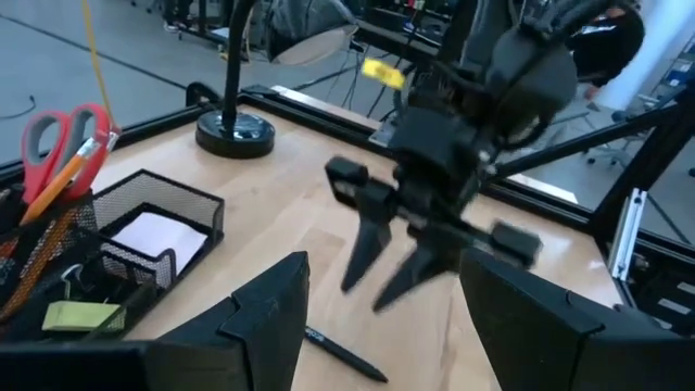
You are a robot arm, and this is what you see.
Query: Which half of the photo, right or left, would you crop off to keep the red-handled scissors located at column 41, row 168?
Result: right
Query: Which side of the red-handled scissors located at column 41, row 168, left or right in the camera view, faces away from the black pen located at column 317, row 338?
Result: left
